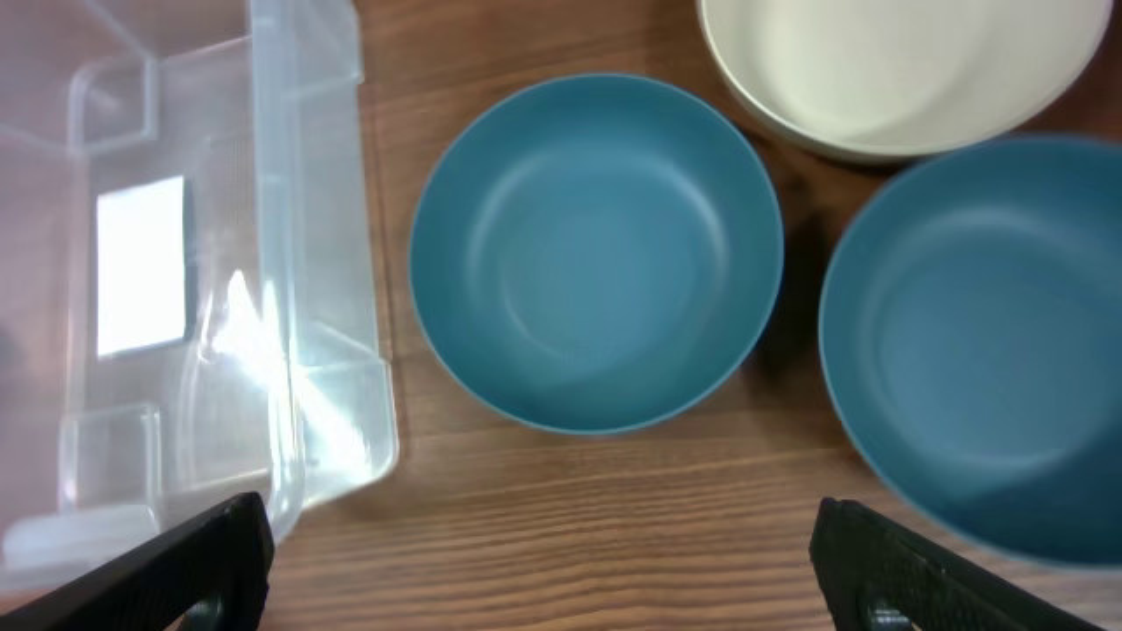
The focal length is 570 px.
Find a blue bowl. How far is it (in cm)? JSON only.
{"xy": [598, 248], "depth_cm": 35.2}
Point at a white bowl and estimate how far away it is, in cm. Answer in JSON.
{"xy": [886, 79], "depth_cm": 34.4}
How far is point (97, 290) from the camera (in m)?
0.409
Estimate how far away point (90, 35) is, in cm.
46.0
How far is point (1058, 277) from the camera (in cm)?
30.5
